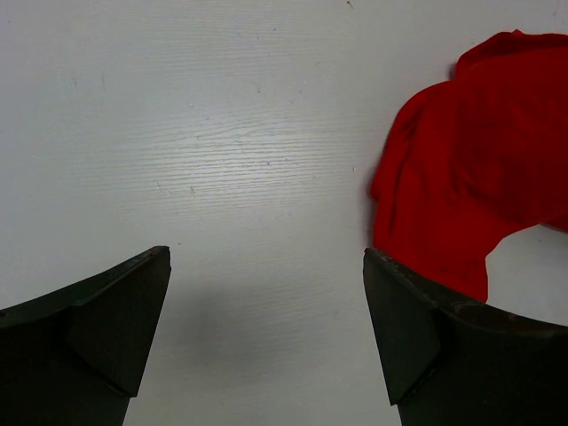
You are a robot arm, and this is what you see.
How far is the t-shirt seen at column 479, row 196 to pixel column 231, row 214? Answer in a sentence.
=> The direct distance between the t-shirt seen at column 479, row 196 and pixel column 231, row 214 works out to 9.6 inches.
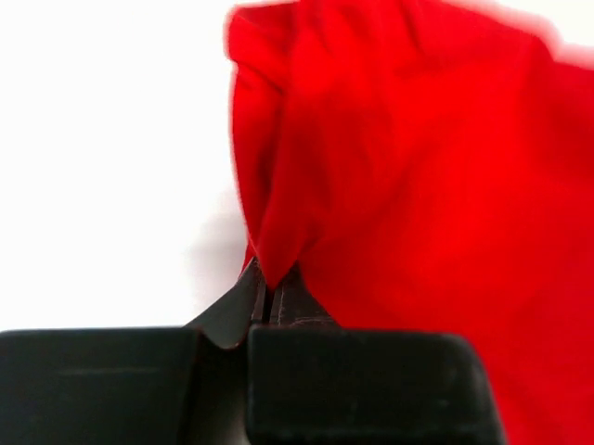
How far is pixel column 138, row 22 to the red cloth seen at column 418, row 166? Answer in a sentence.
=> The direct distance between pixel column 138, row 22 and the red cloth seen at column 418, row 166 works out to 5.8 inches.
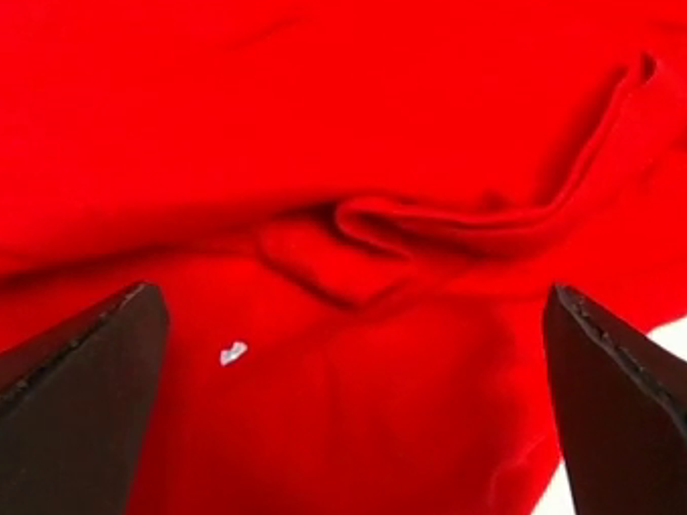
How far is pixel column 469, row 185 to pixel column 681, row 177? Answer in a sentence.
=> The direct distance between pixel column 469, row 185 and pixel column 681, row 177 works out to 2.3 inches.
